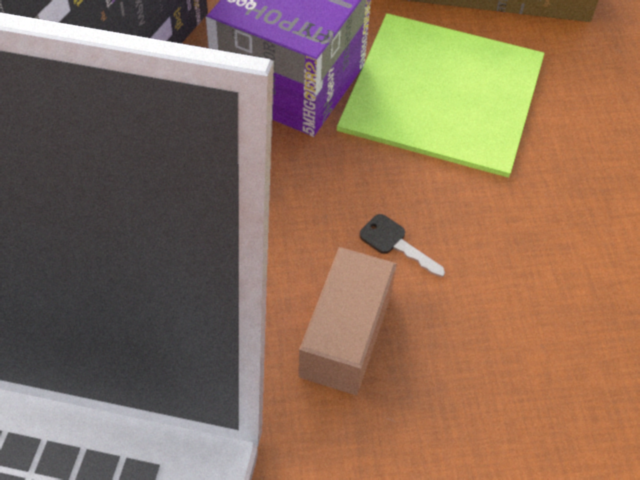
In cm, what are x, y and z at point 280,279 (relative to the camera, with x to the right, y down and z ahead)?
(-2.1, 2.1, 50.1)

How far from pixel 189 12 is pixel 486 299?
263 millimetres

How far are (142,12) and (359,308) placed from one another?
0.726ft

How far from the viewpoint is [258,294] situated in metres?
0.358

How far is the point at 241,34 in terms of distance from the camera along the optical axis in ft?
1.711

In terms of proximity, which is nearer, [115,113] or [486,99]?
[115,113]

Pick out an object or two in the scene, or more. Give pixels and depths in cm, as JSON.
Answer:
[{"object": "box", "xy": [299, 50], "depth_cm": 51.0}, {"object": "tile", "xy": [443, 94], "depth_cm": 57.8}]

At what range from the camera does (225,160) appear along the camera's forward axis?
31.1cm

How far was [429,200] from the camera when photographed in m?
0.535

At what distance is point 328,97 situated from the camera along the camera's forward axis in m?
0.554

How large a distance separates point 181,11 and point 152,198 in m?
0.283

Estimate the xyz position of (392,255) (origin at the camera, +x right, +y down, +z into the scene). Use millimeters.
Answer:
(40, 8, 513)

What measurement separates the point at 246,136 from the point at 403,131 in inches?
10.58

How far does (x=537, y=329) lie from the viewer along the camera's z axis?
48.9 centimetres

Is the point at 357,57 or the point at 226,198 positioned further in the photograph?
the point at 357,57

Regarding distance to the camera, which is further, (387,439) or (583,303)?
(583,303)

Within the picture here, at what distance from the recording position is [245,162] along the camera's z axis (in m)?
0.311

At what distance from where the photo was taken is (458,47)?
1.975 ft
